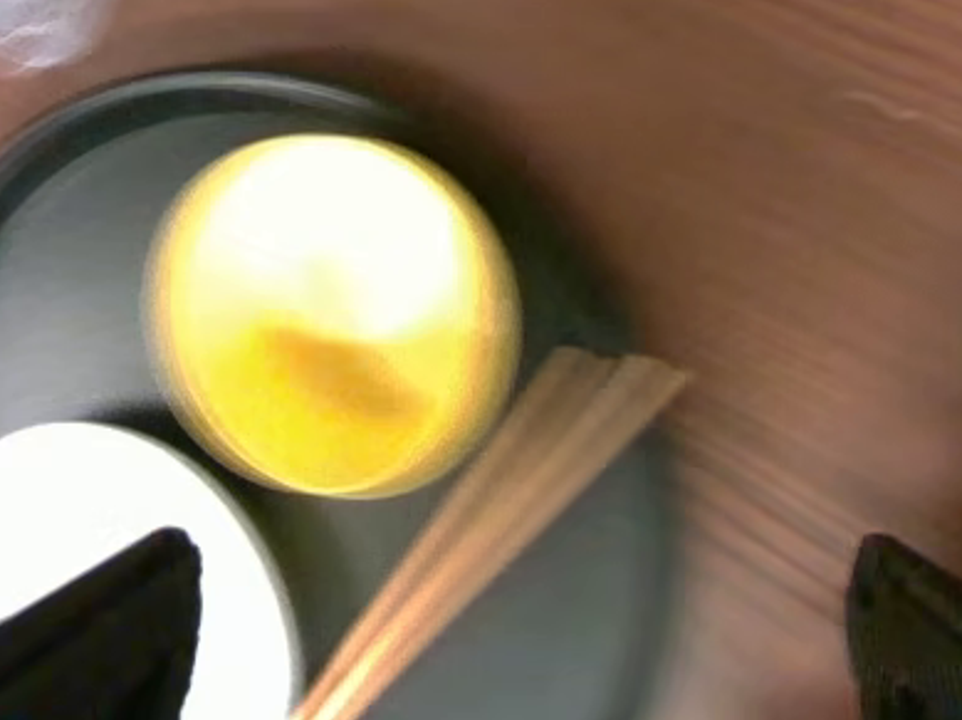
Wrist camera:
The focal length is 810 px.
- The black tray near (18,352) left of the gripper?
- Yes
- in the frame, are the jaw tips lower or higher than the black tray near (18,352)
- Lower
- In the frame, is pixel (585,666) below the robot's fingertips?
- Yes
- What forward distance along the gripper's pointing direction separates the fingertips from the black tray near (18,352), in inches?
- About 9.7 inches
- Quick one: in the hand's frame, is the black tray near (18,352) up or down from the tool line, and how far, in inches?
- 4.4 inches down
